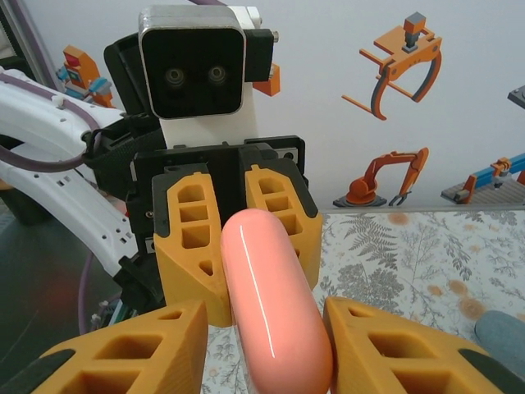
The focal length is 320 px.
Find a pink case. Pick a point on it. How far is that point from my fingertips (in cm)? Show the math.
Where the fingertips would meet: pixel (265, 314), depth ≈ 9.4 cm
Pink case: pixel (287, 349), depth ≈ 7.3 cm
Forward = object depth - fingertip depth = 7.3 - 9.4 = -2.1 cm
Right of the fingertips ≈ 0.5 cm
Down from the fingertips ≈ 0.1 cm
Total distance = √(forward² + right² + down²) = √((-2.1)² + 0.5² + 0.1²) = 2.2 cm
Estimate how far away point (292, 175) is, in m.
0.150
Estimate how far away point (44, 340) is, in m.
0.495
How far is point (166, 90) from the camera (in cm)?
13.7
